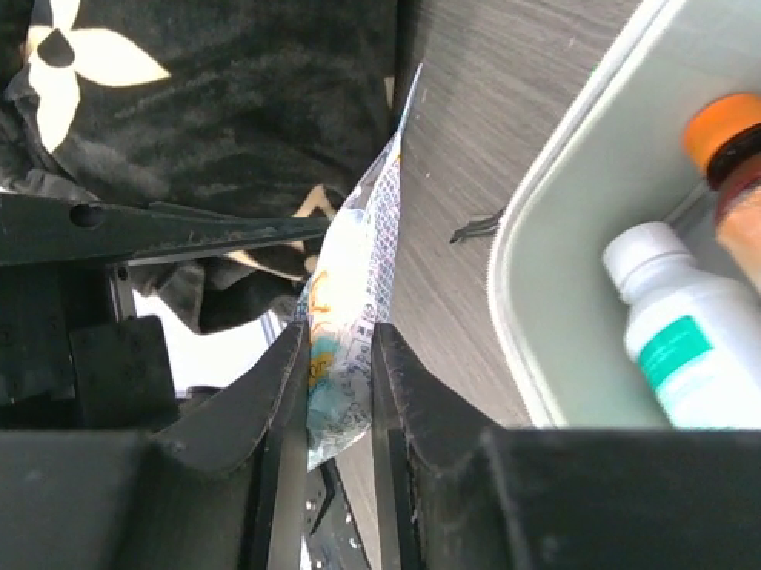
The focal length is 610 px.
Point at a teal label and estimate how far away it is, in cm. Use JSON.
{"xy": [680, 332], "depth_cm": 19.6}
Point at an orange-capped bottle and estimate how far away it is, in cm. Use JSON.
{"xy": [735, 123], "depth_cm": 19.6}
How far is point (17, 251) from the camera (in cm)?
16.5
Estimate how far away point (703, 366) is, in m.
0.188
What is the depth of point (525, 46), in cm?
36.6
